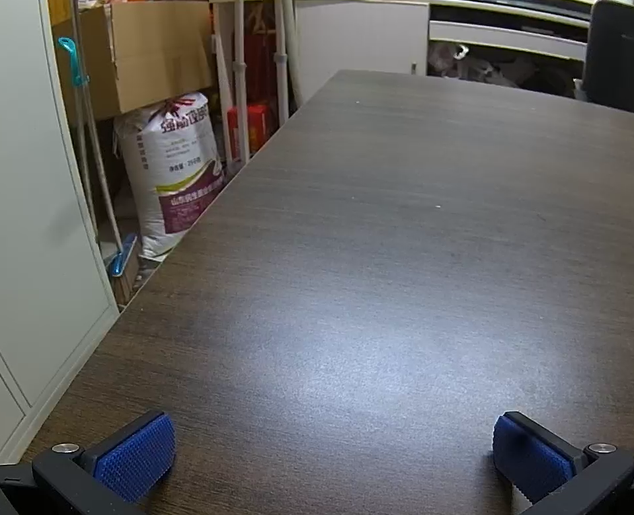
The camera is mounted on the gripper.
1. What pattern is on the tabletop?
Dark wood grain
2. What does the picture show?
A gripper with two blue-padded fingers is over a bare dark brown table, with a printed white sack, a cardboard box and other stored items in the background.
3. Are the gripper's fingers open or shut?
Wide open
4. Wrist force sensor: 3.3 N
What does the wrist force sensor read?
The wrist force sensor reads 3.3 N.
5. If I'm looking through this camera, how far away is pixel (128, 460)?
0.105m
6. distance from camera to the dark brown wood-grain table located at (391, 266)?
0.230m
